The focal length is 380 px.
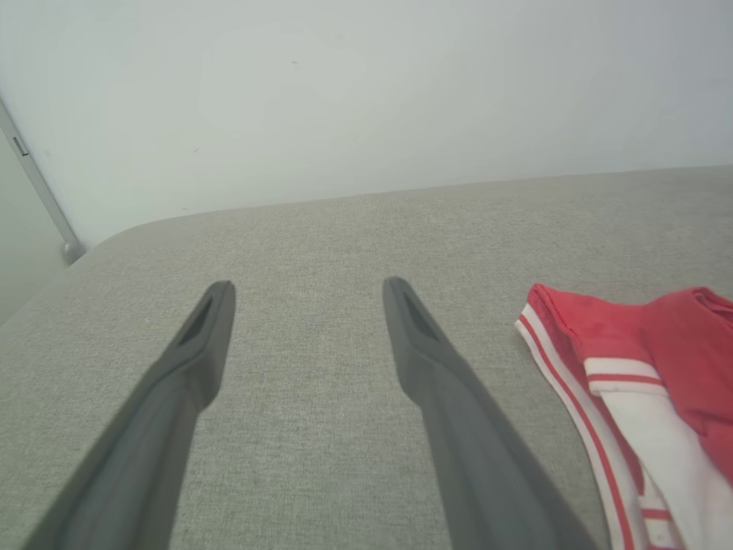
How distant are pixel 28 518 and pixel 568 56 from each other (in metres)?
0.775

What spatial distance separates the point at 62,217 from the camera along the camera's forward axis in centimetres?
74.2

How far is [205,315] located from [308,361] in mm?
170

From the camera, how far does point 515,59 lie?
0.567m

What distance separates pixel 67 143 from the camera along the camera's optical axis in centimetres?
65.4

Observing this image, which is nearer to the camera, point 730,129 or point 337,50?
point 337,50

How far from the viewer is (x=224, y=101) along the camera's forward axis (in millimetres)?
609

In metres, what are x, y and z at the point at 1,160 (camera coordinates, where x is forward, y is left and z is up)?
(0.606, 0.684, 0.214)

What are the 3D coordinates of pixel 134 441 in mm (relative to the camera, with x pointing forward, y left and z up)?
(62, 41, -29)

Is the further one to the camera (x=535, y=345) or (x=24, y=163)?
(x=24, y=163)

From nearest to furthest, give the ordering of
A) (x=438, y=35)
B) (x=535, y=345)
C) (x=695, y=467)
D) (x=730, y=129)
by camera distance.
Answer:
(x=695, y=467) < (x=535, y=345) < (x=438, y=35) < (x=730, y=129)

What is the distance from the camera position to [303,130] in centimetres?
63.4

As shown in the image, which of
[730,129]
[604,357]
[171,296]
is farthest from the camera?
[730,129]

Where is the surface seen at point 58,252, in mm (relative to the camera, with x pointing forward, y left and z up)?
(741, 674, 49)

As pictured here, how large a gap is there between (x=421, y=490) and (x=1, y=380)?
33.3cm

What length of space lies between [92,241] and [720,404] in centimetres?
99.9

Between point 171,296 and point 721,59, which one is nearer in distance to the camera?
point 171,296

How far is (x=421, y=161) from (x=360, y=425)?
1.766 feet

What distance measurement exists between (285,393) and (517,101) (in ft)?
1.926

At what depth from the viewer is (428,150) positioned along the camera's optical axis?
65.0 centimetres

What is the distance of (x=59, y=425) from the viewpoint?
8.93 inches

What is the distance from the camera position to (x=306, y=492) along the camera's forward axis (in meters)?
0.190

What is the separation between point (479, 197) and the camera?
0.450 m
